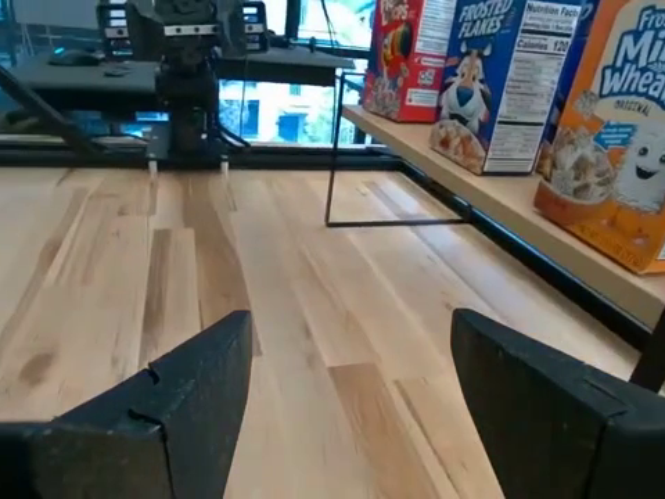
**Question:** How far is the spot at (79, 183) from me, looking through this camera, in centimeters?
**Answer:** 60.1 cm

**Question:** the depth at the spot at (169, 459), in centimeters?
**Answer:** 6.1 cm

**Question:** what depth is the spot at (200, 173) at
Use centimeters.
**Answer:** 68.5 cm

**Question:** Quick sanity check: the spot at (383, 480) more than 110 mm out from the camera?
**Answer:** yes

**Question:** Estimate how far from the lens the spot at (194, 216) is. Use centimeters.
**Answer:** 54.6 cm

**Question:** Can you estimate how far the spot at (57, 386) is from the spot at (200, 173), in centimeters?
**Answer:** 45.2 cm

